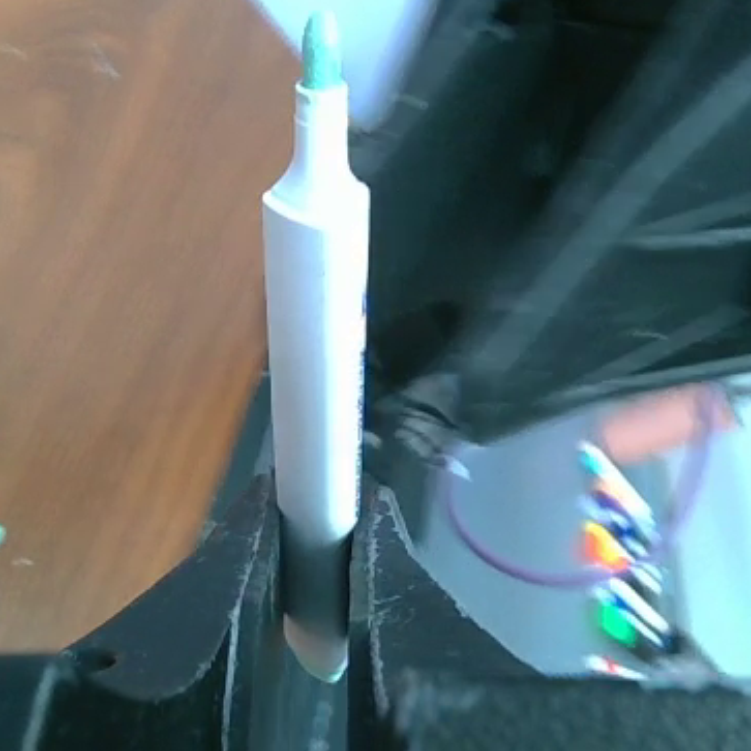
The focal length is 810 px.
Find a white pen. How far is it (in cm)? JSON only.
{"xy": [315, 212], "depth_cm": 8.9}
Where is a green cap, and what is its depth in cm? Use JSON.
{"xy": [323, 73], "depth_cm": 8.3}
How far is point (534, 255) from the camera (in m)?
0.111
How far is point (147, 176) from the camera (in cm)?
45.7
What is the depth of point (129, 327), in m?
0.401
